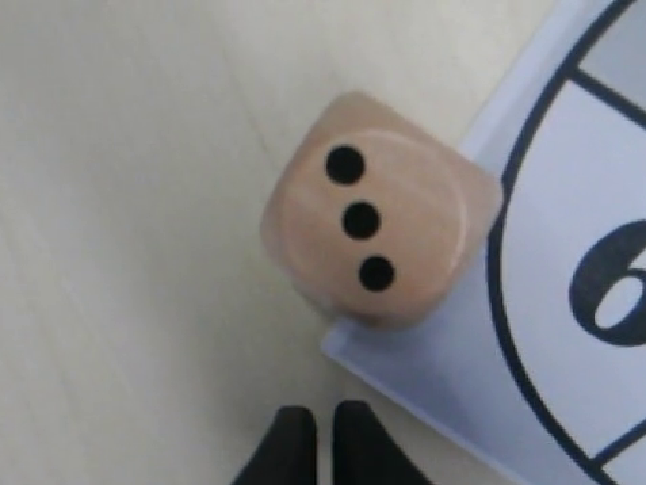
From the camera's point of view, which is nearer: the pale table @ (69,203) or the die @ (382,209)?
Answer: The die.
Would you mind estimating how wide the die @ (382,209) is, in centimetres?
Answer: 3.0cm
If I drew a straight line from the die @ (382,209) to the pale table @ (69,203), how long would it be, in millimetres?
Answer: The distance is about 69mm.
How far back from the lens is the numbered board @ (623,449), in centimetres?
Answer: About 12.7cm.
